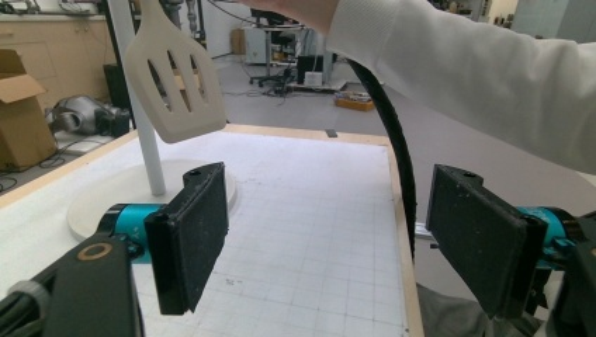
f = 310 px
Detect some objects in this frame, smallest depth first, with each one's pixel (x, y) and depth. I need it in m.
beige slotted spatula: [173, 79], 0.262 m
white stand: [128, 186], 0.426 m
cardboard box: [26, 139], 1.791 m
wooden cabinet: [68, 56], 2.532 m
cardboard box: [357, 101], 3.091 m
cardboard box: [238, 42], 4.949 m

